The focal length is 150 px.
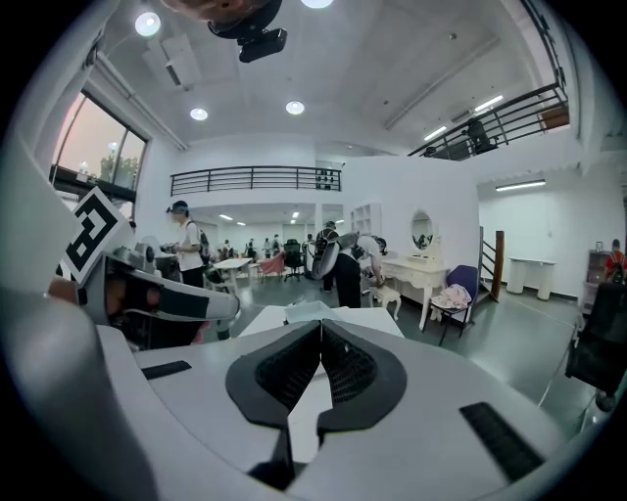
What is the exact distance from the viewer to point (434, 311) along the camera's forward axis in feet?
4.854

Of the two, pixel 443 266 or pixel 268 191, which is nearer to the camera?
pixel 443 266

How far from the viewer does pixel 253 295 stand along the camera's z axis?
9.770ft

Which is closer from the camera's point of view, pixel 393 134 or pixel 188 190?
pixel 188 190

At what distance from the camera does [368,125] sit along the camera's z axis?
4.646 metres

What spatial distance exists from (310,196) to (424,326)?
4.454 metres

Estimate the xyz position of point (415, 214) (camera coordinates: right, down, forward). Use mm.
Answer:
(1511, -537, 2027)

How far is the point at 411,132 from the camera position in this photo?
4888mm

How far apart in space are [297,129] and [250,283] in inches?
207.46

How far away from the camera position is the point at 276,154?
448.1 centimetres

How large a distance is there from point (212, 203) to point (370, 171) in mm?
4716

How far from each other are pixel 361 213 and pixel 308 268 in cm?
209.4

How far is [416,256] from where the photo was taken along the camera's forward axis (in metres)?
1.977

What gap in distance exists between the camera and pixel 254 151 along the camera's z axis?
4.311 meters

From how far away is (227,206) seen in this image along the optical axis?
14.115 feet

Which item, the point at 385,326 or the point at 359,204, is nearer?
the point at 385,326

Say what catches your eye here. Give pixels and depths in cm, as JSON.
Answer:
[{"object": "pan", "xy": [309, 310], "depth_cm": 57.3}]

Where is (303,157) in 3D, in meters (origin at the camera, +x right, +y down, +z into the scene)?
(-0.530, -3.243, 4.691)
